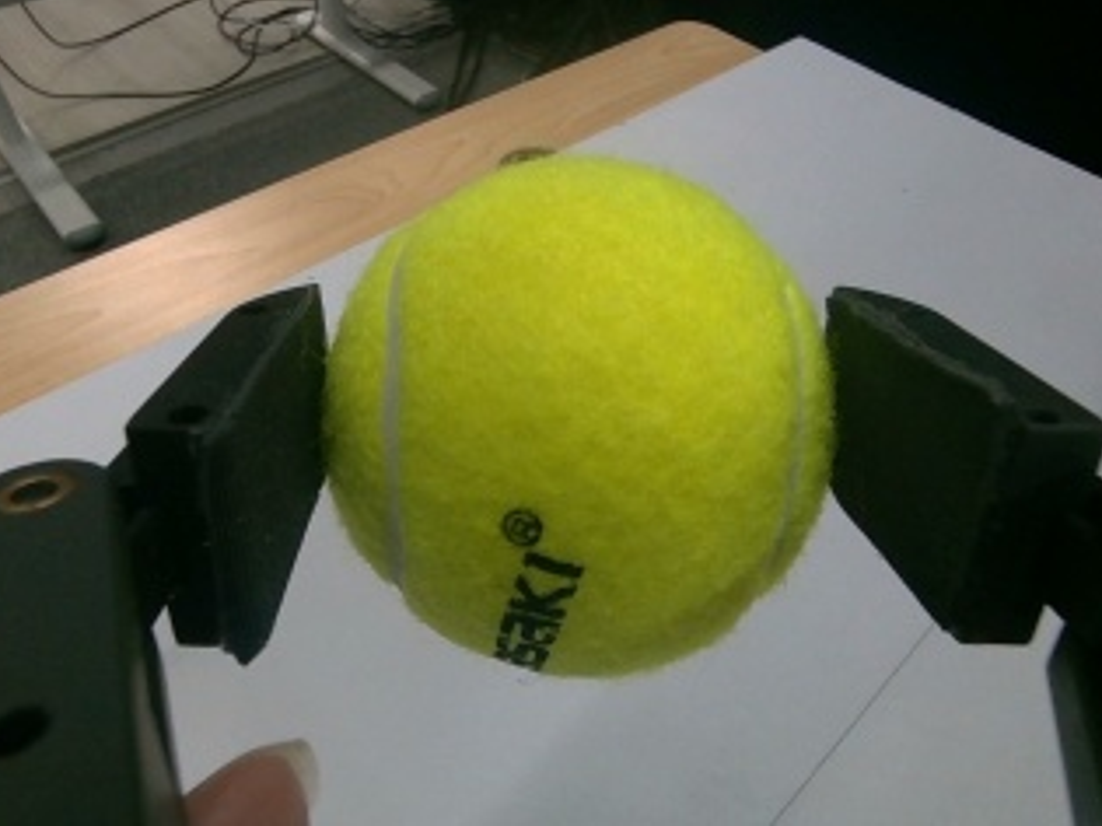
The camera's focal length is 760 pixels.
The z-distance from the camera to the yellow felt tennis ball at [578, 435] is 8 cm.
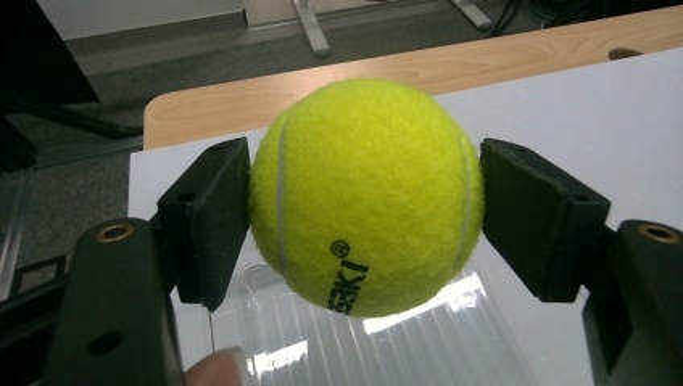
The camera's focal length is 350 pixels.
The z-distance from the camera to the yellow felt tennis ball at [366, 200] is 8 cm.
